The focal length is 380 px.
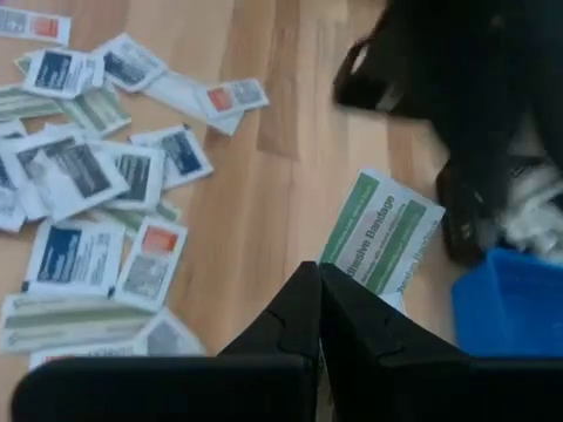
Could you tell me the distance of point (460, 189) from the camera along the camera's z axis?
33.2 cm

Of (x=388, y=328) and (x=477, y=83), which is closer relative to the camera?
(x=388, y=328)

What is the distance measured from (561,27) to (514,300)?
0.319 meters

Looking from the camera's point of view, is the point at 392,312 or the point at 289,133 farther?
the point at 289,133

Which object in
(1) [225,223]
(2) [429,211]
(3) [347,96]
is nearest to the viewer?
(2) [429,211]

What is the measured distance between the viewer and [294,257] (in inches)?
11.56

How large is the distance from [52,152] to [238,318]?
6.45 inches

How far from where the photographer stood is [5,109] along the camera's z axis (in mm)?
266

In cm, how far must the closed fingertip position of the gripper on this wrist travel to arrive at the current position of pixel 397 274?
2.9

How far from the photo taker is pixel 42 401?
0.118ft

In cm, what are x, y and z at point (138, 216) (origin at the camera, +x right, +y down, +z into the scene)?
(-9.9, 0.4, 26.6)

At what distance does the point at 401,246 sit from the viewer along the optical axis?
122mm

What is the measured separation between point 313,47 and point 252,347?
0.401m

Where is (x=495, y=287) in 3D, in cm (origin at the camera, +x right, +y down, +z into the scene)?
(15.3, 5.5, 27.1)

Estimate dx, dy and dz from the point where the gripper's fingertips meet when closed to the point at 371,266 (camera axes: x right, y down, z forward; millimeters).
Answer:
(18, -1, 13)

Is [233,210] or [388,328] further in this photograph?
[233,210]

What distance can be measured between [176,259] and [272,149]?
0.128m

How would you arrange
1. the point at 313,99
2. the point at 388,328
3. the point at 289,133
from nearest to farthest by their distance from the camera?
the point at 388,328 < the point at 289,133 < the point at 313,99

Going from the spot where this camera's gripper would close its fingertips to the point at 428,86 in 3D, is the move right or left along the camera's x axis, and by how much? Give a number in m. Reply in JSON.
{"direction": "right", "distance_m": 0.037}

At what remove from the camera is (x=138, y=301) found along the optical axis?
9.55 inches

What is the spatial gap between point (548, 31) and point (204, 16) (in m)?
0.350

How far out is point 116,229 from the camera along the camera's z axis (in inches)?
10.13

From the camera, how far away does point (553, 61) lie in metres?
0.087

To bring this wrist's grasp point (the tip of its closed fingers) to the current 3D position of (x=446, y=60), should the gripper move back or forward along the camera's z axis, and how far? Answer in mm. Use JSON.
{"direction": "forward", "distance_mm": 20}

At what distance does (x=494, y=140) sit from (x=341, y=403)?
0.305 feet

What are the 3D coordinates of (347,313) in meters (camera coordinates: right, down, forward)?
(0.013, 0.020, 0.074)

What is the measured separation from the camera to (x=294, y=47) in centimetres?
39.8
